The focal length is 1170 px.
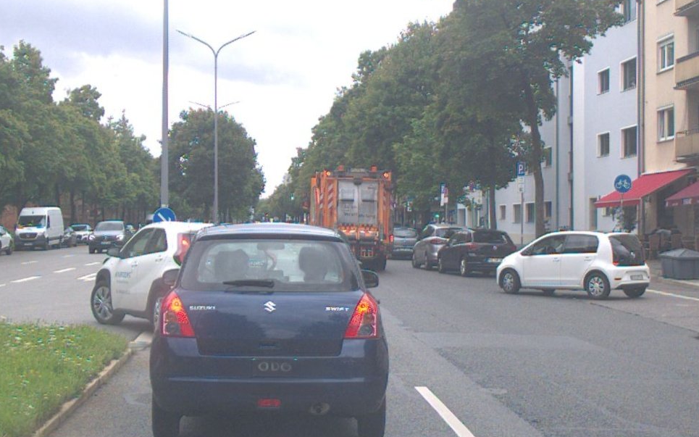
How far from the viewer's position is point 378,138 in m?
63.0

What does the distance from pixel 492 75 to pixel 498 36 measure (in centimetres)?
128

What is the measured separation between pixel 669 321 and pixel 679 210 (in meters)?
27.7

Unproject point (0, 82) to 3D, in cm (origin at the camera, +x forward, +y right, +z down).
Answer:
(6111, -1843, -682)

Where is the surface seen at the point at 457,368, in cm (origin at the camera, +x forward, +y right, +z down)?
(1260, 116, 153)

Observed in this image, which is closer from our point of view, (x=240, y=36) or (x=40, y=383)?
(x=40, y=383)

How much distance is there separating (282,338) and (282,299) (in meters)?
0.25

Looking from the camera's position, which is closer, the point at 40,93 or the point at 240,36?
the point at 240,36

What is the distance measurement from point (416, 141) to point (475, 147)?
1200 cm

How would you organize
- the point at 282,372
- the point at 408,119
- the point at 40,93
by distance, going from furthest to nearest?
the point at 40,93 > the point at 408,119 > the point at 282,372

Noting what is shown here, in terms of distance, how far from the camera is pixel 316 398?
7.77m

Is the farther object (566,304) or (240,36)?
(240,36)

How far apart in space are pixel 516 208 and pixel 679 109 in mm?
27729

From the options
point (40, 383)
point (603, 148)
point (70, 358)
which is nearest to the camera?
point (40, 383)

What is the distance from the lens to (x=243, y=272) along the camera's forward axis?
357 inches

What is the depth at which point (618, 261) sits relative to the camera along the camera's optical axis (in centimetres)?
2587

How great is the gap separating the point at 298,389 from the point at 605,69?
50874mm

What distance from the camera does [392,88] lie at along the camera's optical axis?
62.4 meters

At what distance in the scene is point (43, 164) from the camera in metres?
74.5

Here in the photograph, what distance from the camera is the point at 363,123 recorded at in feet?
207

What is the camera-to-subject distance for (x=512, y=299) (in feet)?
82.5

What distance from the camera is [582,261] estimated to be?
86.6 ft

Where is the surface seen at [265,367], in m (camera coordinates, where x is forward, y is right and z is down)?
(7.77, -0.56, 0.95)
